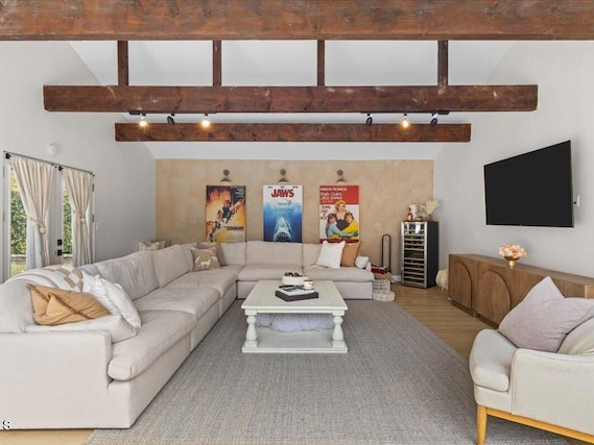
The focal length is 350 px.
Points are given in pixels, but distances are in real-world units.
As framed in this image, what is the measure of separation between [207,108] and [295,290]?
7.26 feet

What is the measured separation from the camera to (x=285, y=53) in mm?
4302

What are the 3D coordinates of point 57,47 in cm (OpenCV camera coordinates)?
(-280, -206, 413)

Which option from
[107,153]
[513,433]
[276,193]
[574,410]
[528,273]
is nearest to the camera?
[574,410]

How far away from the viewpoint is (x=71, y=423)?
2.12 meters

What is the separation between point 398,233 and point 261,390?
16.7ft

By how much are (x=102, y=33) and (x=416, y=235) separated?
18.2 ft

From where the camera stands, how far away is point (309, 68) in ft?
15.0

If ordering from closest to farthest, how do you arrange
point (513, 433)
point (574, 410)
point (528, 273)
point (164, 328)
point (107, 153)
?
point (574, 410) → point (513, 433) → point (164, 328) → point (528, 273) → point (107, 153)

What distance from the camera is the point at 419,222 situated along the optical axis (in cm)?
634

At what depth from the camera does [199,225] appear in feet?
23.1

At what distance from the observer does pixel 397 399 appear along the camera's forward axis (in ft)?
8.08

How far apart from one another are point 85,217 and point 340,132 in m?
3.92

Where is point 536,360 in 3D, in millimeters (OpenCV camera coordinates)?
(1247, 718, 1819)

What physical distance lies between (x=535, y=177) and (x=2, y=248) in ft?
18.2

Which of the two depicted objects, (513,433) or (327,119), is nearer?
(513,433)

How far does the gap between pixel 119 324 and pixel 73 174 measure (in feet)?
10.4

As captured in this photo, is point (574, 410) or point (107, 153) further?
point (107, 153)

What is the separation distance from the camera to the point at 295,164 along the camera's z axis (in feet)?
22.9

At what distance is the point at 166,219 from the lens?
7.11 metres

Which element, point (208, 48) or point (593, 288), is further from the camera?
point (208, 48)

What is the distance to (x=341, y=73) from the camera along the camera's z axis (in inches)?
183

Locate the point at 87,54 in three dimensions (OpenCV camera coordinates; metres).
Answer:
(-2.66, -2.13, 4.47)
